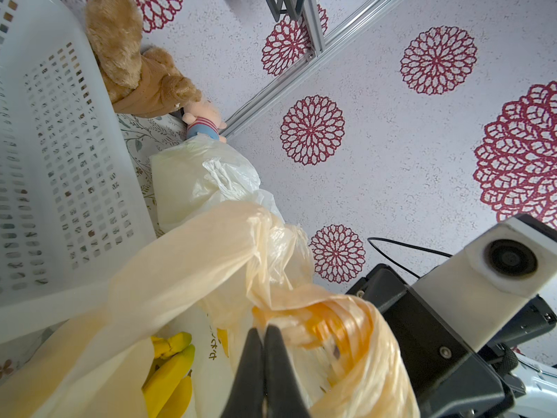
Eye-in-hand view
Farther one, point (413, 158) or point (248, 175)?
Point (413, 158)
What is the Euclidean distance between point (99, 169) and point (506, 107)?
86.6 cm
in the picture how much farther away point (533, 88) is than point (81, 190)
35.2 cm
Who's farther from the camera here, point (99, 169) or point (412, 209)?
Point (412, 209)
